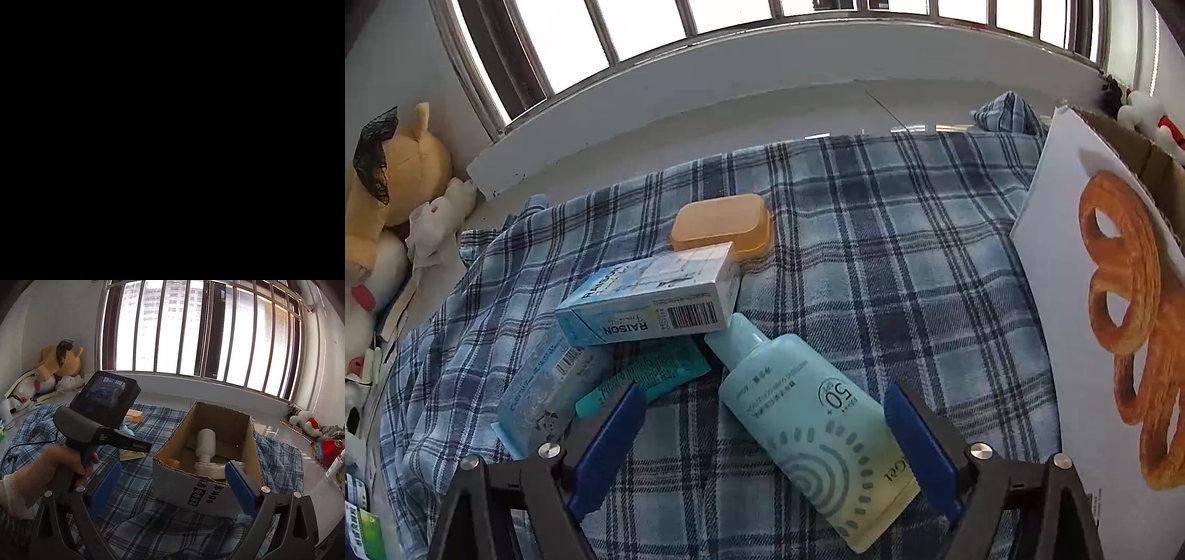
Operator: What's the 3D distance the cardboard box at (189, 487) to the white bottle at (205, 443) in cm?
Robot: 12.6 cm or so.
Operator: Going by depth from the camera, is the white bottle at (205, 443) the nearer one relative to the point at (261, 376)?
Robot: yes
Operator: Which sits in front relative to the camera, the point at (218, 422) or the cardboard box at (189, 487)?
Robot: The cardboard box at (189, 487) is in front.
Operator: camera to the point at (199, 515) distance pls
In cm, please.
Robot: Roughly 16.1 cm from the viewpoint.
Operator: What's the distance between the point at (254, 455) and the point at (102, 481) in cm?
Robot: Straight line: 19.0 cm.
Operator: does the point at (150, 331) sit closer to the lens than the point at (102, 481) does
Robot: no
